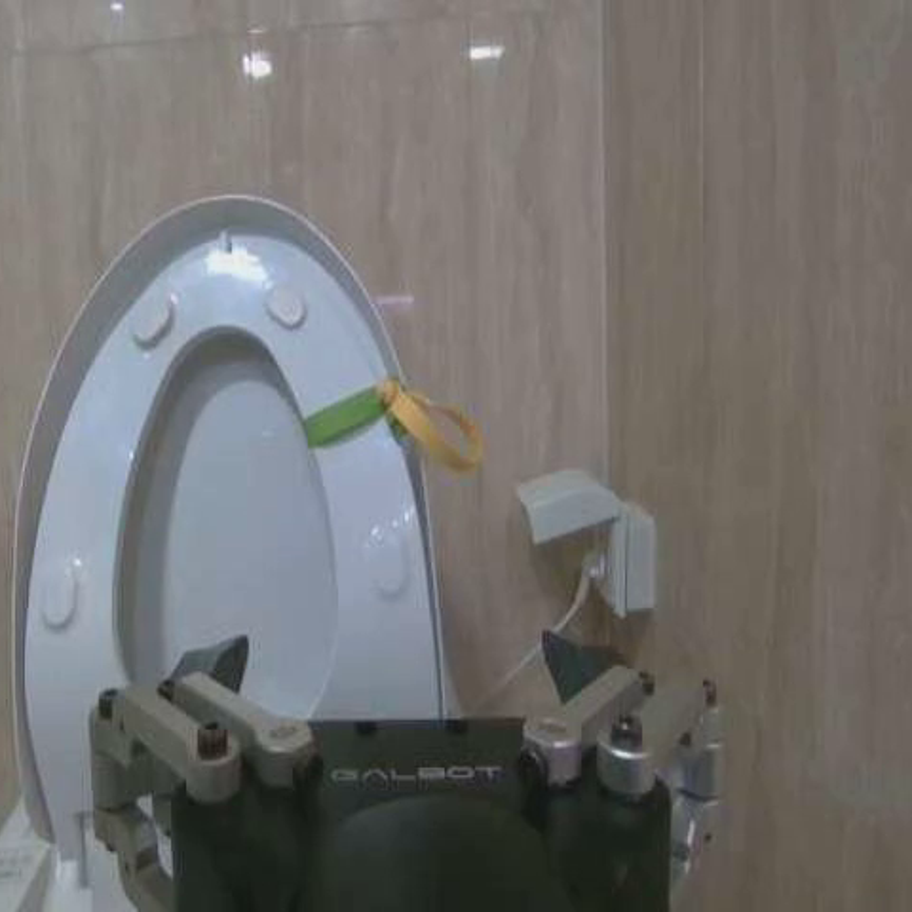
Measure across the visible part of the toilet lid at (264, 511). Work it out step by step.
Actual span ≈ 37.0 cm
Endpoints: (16, 543), (421, 492)
Apparent span = √((421 - 16)² + (543 - 492)²) = 408 px
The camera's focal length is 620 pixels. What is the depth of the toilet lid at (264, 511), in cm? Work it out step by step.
Depth = focal length × actual span / apparent span = 620 × 37.0 / 408 = 56.2 cm
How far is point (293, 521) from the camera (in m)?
0.619
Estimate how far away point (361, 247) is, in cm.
87.3
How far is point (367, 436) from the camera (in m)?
0.563
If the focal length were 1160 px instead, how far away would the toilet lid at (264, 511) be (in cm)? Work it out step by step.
Depth = focal length × actual span / apparent span = 1160 × 37.0 / 408 = 105.2 cm
